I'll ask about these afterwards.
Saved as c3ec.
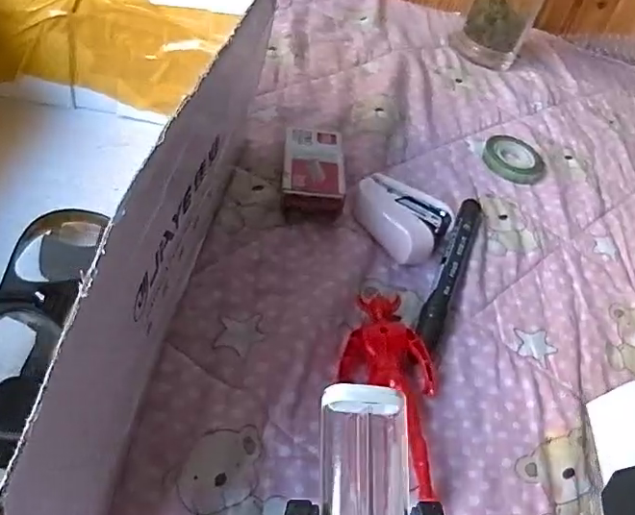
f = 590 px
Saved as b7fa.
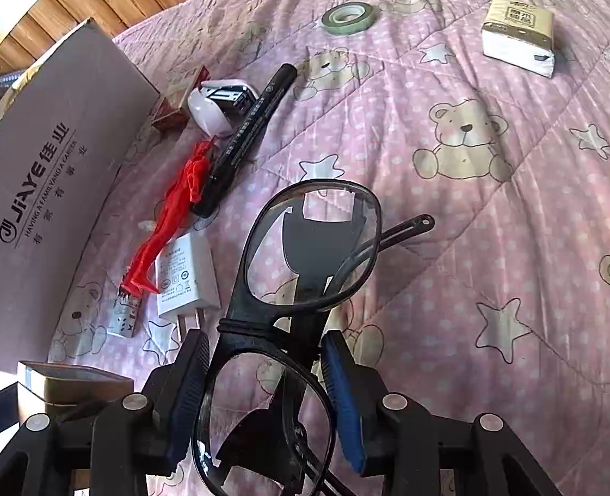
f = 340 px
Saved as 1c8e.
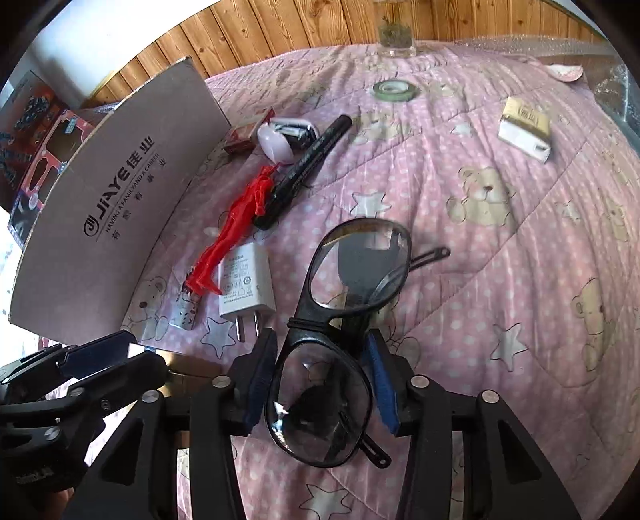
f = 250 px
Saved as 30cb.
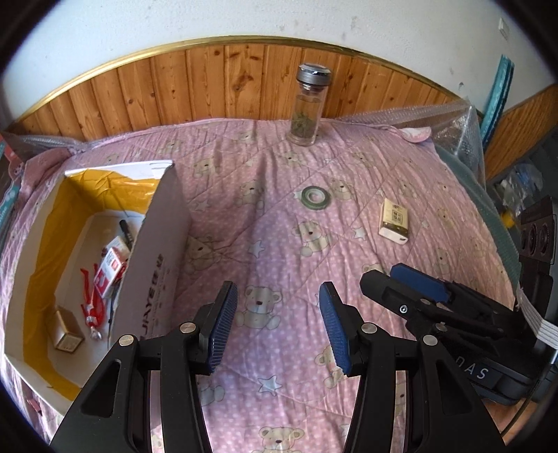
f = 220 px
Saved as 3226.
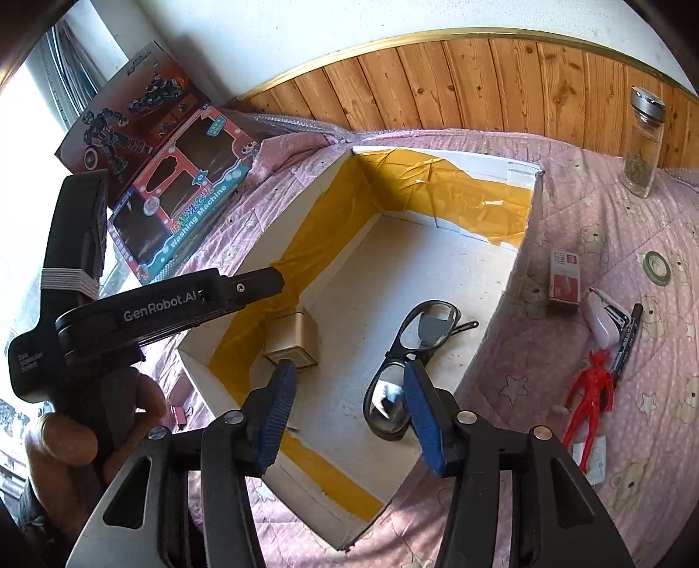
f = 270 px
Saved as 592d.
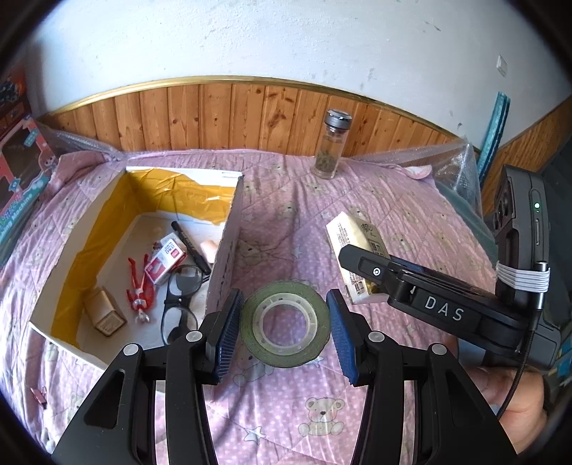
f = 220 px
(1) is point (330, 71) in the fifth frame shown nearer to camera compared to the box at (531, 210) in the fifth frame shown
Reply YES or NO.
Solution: NO.
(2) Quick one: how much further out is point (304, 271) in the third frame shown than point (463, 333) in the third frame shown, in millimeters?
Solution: 40 mm.
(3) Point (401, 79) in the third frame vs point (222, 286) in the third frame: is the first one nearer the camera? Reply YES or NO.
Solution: NO.
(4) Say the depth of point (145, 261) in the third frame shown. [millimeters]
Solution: 201 mm.
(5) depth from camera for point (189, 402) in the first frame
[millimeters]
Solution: 261 mm.
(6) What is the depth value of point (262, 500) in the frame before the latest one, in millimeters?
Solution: 220 mm.
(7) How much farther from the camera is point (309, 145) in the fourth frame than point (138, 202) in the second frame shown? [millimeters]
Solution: 232 mm.
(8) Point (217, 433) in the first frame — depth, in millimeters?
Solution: 245 mm.
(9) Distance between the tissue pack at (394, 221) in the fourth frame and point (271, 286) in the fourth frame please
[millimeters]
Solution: 234 mm.
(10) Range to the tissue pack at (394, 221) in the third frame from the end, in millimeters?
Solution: 330 mm.
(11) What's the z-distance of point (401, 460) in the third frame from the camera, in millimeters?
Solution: 94 mm.
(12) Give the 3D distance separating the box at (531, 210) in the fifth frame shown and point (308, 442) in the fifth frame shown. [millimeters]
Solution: 287 mm.
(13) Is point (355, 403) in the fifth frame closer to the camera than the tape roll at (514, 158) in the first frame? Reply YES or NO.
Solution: YES.
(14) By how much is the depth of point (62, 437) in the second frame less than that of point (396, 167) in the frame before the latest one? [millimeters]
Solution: 224 mm.
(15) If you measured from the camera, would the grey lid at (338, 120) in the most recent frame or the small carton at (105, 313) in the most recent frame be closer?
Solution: The small carton.
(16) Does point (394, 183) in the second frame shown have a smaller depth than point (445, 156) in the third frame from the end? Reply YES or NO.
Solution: YES.
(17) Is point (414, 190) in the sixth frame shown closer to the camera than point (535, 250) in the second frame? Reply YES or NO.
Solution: NO.
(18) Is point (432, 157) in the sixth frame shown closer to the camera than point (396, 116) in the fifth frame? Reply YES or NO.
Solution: NO.
